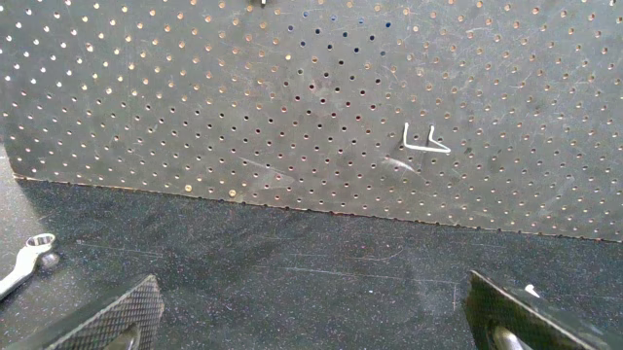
Input: how far ahead of the gripper tips is the wrench along its axis
1. 1013 mm
2. 281 mm
3. 148 mm
4. 533 mm
Output: 3
Input: Is the pegboard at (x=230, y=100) to the gripper's left or to its right?
1. right
2. left
Output: 2
Input: how far forward along the gripper's axis is the pegboard relative to the finger tips
1. 251 mm
2. 494 mm
Output: 1
